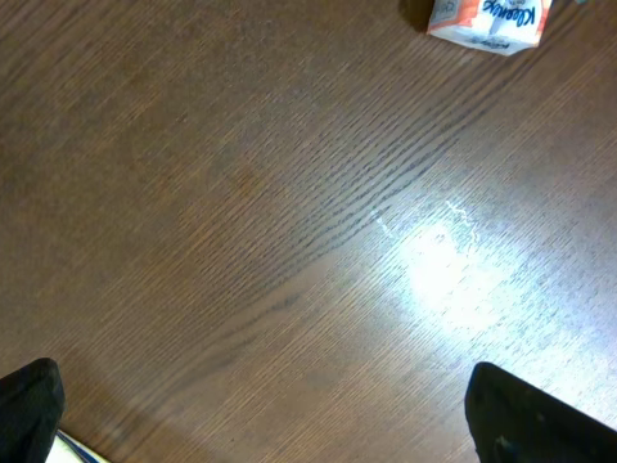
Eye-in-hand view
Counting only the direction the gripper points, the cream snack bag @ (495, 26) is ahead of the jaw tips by 15.6 cm.
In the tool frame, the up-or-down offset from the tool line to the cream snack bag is 7.8 cm up.
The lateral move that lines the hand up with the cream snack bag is 11.4 cm to the right.
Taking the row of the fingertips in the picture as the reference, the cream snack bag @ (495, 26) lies above it.
